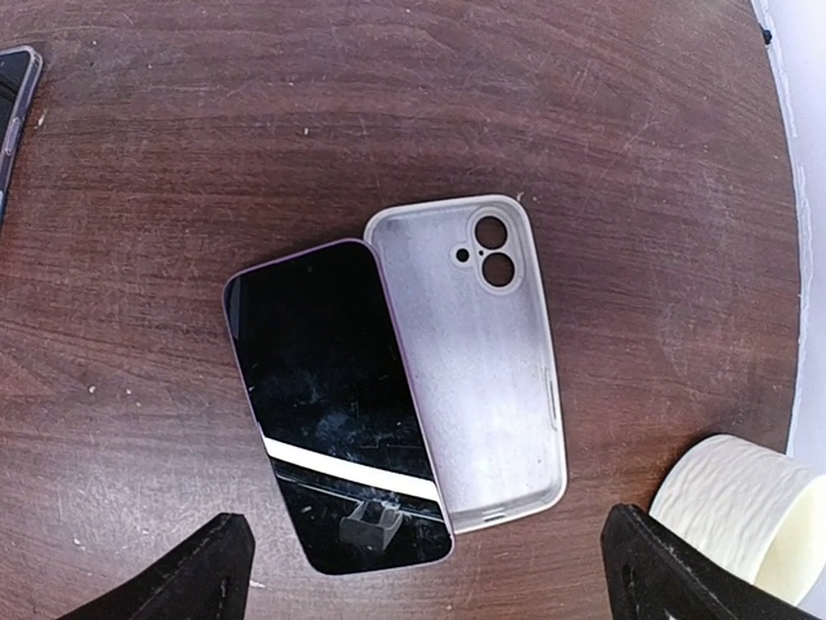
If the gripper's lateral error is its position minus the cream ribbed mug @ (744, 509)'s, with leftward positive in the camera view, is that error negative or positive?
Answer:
Positive
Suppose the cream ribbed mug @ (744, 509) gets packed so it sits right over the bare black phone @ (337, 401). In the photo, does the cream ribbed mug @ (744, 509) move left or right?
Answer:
Left
